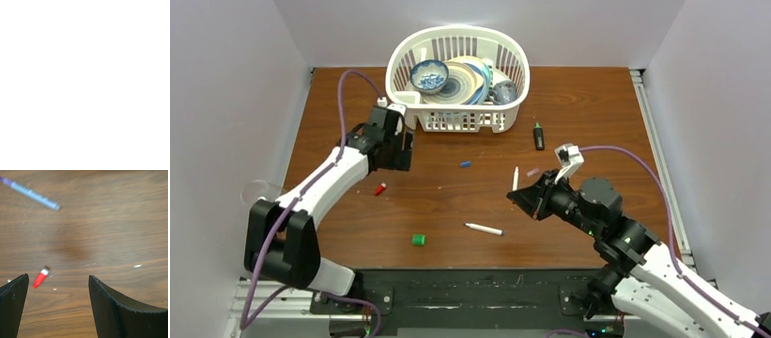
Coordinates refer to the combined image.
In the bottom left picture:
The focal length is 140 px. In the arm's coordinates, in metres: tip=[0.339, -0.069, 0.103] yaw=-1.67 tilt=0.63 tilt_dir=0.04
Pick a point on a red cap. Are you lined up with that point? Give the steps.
Red cap: pixel (40, 277)
Going straight down, the gripper lands at: (65, 257)
Gap right in the image ≈ -0.043 m
Gap up in the image ≈ -0.034 m
Image right, in the arm's axes = (cos(yaw), sin(yaw)) = (cos(-1.67), sin(-1.67)) = (-0.099, -0.995)
Image up, in the arm's axes = (-sin(yaw), cos(yaw)) = (0.995, -0.099)
Move = gap right × image right + gap up × image up = -0.043 × (-0.099, -0.995) + (-0.034) × (0.995, -0.099) = (-0.030, 0.046) m
Target = tip + move = (0.339, -0.069) + (-0.030, 0.046) = (0.309, -0.023) m
Distance to move = √((-0.030)² + 0.046²) = 0.055 m
Lined up (within 0.02 m)? 0.055 ≥ 0.02, so no
